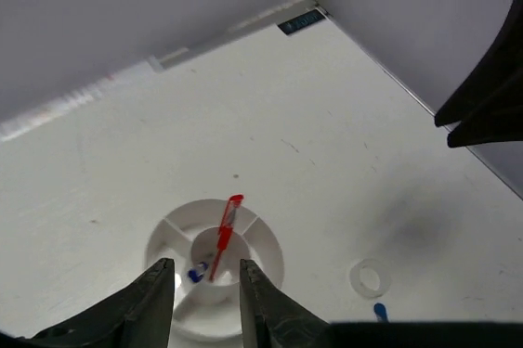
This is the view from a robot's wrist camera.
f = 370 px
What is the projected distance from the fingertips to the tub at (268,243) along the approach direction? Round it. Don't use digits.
Sixteen centimetres.

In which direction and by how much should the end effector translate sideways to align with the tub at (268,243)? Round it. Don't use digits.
Right six centimetres.

